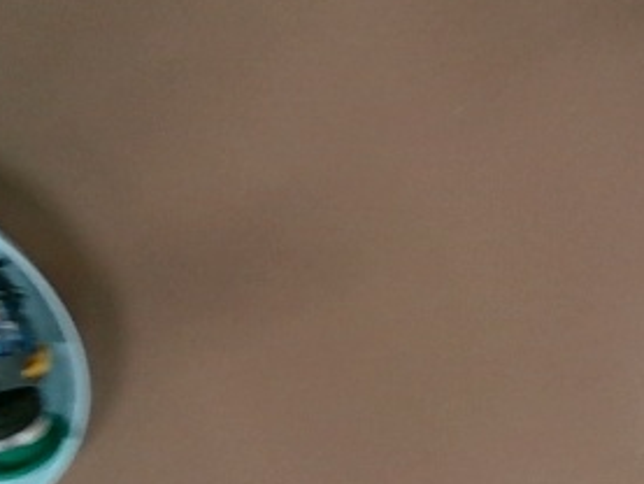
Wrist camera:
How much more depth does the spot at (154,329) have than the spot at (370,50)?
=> 49 millimetres
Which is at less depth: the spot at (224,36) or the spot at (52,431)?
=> the spot at (224,36)
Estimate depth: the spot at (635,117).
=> 341 millimetres
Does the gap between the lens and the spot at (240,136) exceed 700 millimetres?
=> no
